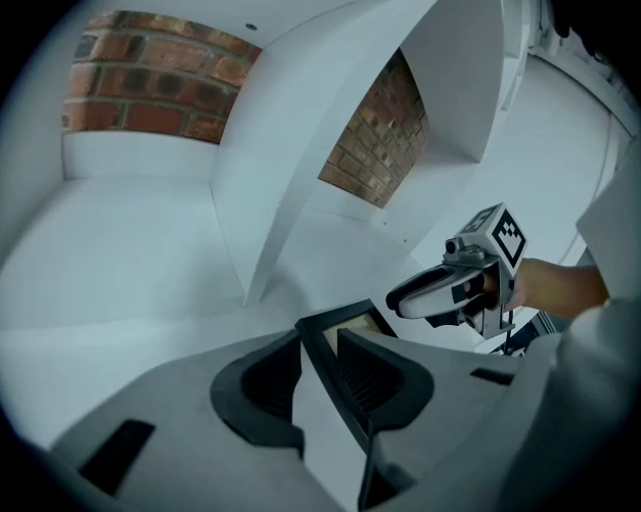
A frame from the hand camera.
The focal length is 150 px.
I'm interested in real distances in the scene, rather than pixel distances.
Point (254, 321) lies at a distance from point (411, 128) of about 0.872 meters.
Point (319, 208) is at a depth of 0.437 meters.
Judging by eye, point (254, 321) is 0.115 meters from the camera.
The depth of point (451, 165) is 0.485 meters.
